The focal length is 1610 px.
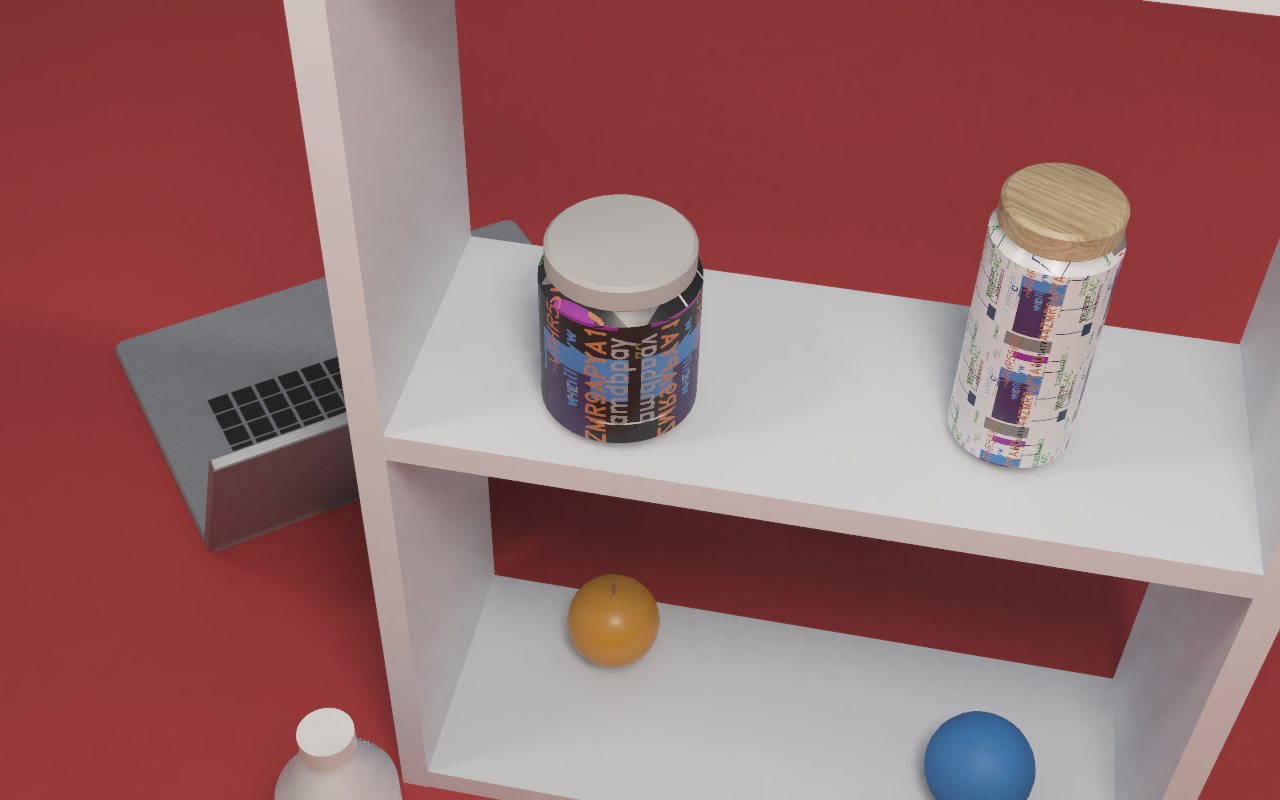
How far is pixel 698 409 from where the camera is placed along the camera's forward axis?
32.14 inches

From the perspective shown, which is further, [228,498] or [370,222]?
[228,498]

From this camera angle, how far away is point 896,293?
4.510ft

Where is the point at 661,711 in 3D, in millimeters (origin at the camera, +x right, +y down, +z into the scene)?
(14, 202, 1045)

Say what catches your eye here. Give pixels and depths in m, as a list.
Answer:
- jar (1037, 313): 0.715 m

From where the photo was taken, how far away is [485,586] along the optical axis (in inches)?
43.28

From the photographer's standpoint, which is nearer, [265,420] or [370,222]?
[370,222]

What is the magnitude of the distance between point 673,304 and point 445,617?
1.102 ft

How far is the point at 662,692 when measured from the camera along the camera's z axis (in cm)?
105.5

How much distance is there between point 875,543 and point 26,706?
595mm

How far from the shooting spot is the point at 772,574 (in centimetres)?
115.1

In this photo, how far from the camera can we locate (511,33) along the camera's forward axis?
5.441 feet

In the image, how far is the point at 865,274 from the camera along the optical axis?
139.2 centimetres

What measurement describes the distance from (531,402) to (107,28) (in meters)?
1.040

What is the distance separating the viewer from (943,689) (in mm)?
1061

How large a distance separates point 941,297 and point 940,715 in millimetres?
442

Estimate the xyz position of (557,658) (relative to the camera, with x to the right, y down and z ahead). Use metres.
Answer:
(-0.055, 0.173, 1.073)

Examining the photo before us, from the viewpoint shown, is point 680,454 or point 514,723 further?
point 514,723
